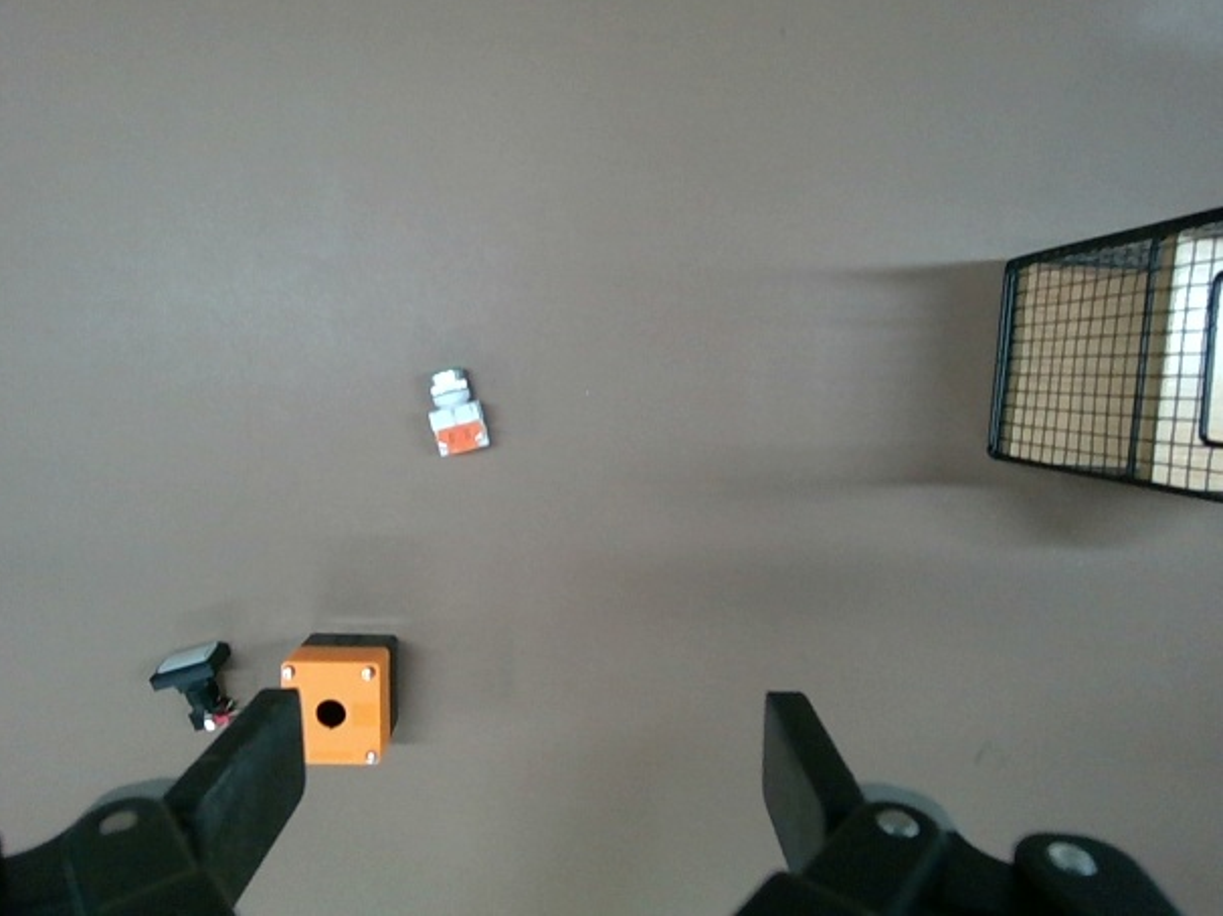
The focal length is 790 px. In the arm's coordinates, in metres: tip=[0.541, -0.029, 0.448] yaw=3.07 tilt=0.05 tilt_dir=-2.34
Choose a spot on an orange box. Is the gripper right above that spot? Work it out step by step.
Orange box: at (340, 674)
Spot straight below the gripper: (552, 489)
Offset right in the image ≈ -0.155 m
Offset up in the image ≈ -0.124 m
Image right, in the arm's axes = (cos(yaw), sin(yaw)) = (cos(3.07), sin(3.07)) = (-0.997, 0.072)
Image up, in the arm's axes = (-sin(yaw), cos(yaw)) = (-0.072, -0.997)
Move = offset right * image right + offset up * image up = -0.155 * (-0.997, 0.072) + (-0.124) * (-0.072, -0.997) = (0.163, 0.112) m
Target = tip + move = (0.541, -0.029) + (0.163, 0.112) = (0.704, 0.083) m
Length of the move = sqrt(0.163^2 + 0.112^2) = 0.198 m
Lined up (within 0.02 m)? 0.198 >= 0.02, so no
